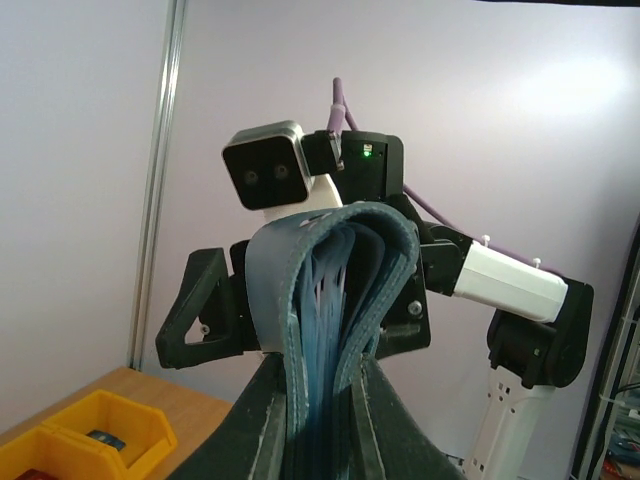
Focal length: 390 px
**Please report the distance between the lens and pixel (559, 380). Round it.**
44 cm

**Length of the straight line joining pixel (280, 38) and pixel (497, 150)? Round it.**
49 cm

**Using depth, how far is pixel (559, 380) from pixel (78, 416)? Round it.**
75 cm

**Compared with pixel (222, 374), is pixel (78, 416) farther from the camera? (Y/N)**
N

